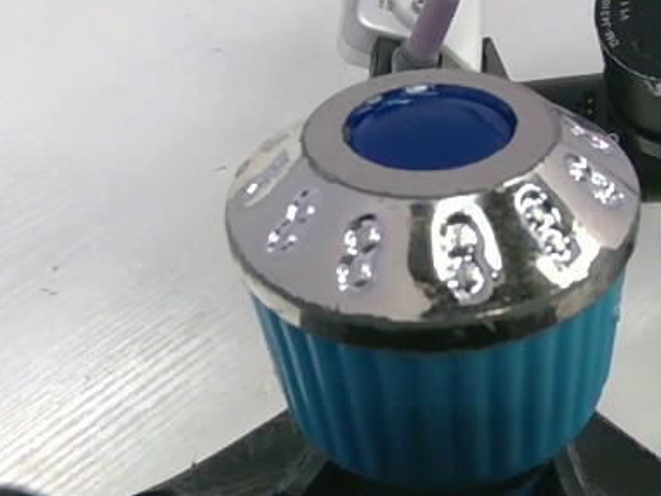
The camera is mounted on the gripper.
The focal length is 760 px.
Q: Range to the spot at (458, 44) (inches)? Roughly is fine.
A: 10 in.
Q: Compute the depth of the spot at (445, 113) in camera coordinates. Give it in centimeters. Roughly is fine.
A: 8 cm.
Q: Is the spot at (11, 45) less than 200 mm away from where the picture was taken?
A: No.
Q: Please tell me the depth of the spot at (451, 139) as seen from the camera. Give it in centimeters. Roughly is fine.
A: 8 cm.
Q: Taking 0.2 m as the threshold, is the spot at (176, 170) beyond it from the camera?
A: Yes.
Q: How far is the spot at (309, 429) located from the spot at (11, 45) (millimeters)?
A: 377 mm.
